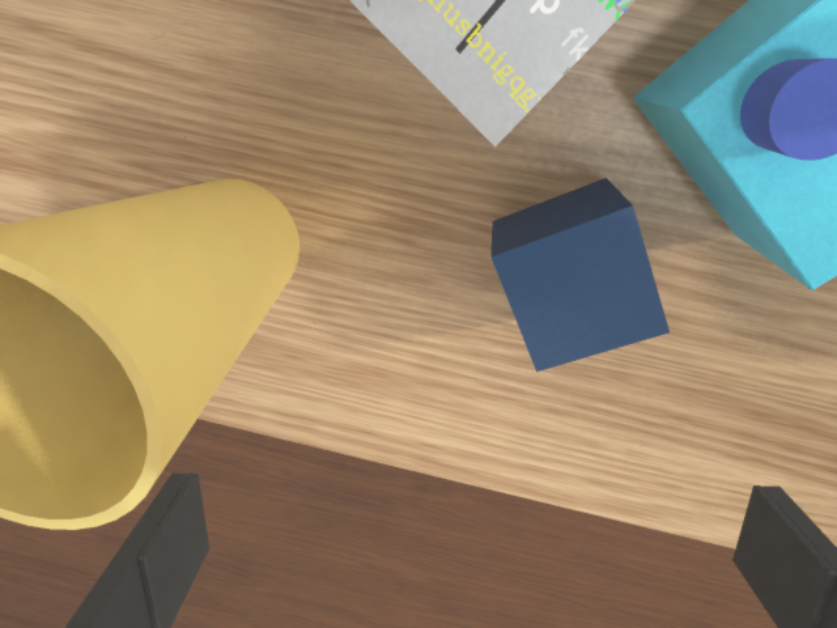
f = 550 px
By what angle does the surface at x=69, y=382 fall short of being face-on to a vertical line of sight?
85°
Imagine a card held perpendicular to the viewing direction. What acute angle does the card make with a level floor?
26°
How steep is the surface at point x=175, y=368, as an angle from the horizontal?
85°
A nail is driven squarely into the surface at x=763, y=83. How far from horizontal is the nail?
1°
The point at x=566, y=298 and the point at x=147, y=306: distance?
11.2 cm
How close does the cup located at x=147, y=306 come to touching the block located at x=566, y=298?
7.0 cm
